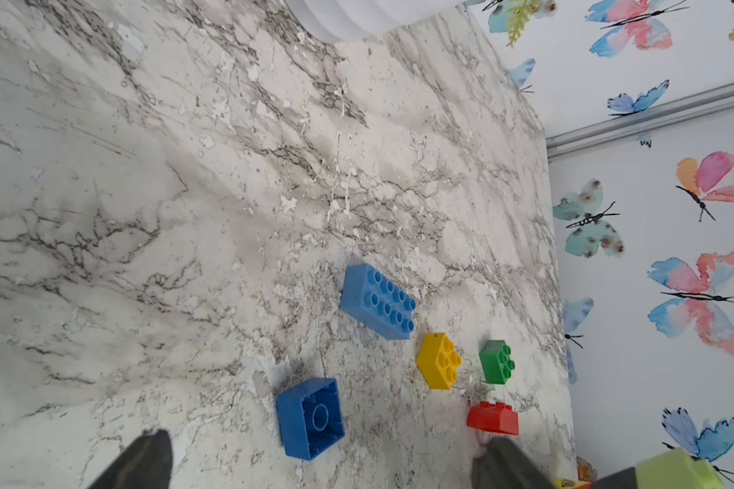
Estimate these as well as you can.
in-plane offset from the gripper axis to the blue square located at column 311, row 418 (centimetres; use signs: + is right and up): -0.4, -11.8
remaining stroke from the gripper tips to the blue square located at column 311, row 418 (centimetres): 10.3
